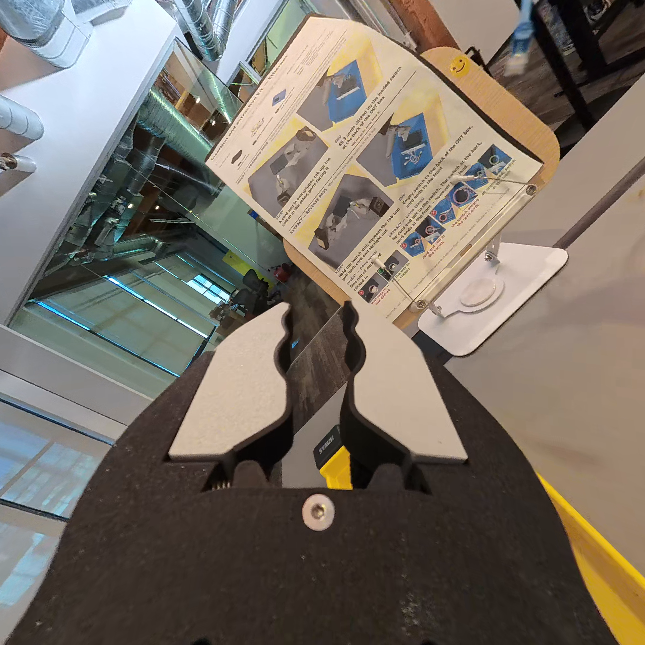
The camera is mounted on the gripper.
What distance is the surface at (x=74, y=443) from the camera at? A rough figure will do.
The camera is 2.5 m from the surface at (x=74, y=443).
What depth would a depth sensor at the camera report for the surface at (x=110, y=366)? A rough figure will do.
Somewhere near 3.0 m.
Using depth, how far is the surface at (x=110, y=366) from the surface at (x=515, y=78)? A rough figure will do.
The distance is about 5.4 m.
What distance separates the surface at (x=515, y=78) from the camera? A rough figure will do.
Estimated at 2.9 m.
distance from camera to the surface at (x=166, y=168)? A rough figure will do.
The surface at (x=166, y=168) sits about 4.2 m away.
The surface at (x=490, y=335) further away than the surface at (x=382, y=451)? Yes or no?
Yes.
Estimate how far the surface at (x=166, y=168) lies from the surface at (x=490, y=335) in the physical scene. A rough figure will do.
roughly 5.2 m
